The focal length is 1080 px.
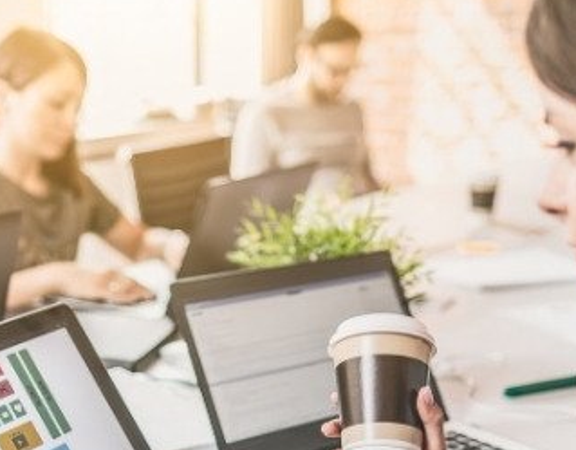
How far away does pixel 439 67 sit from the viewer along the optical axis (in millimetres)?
5276

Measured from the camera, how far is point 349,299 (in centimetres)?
149

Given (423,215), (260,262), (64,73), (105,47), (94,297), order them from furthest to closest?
(105,47) → (423,215) → (64,73) → (94,297) → (260,262)

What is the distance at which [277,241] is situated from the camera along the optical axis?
1816 millimetres

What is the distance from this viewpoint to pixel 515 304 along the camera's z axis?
225cm

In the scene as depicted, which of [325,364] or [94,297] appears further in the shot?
[94,297]

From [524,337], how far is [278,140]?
7.12 ft

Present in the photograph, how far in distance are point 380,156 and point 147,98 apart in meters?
1.28

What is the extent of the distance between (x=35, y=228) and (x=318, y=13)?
3.06m

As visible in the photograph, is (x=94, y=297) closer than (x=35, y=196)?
Yes

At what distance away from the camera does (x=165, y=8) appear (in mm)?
5029

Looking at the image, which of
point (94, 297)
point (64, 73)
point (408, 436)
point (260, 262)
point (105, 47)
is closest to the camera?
point (408, 436)

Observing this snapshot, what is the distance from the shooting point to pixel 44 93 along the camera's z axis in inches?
100.0

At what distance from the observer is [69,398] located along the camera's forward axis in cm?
109

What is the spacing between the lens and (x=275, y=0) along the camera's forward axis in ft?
17.1

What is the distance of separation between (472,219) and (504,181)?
79 cm

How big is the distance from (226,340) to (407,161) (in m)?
4.16

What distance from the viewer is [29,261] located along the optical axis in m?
2.61

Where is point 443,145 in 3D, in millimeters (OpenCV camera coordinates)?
(734, -373, 5326)

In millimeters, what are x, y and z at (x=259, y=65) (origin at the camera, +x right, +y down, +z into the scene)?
(-143, -754, 5253)

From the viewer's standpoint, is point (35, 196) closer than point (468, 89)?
Yes

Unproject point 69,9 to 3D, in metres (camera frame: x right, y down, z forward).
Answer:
(-0.89, -0.87, 4.42)

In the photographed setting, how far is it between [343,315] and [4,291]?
474mm
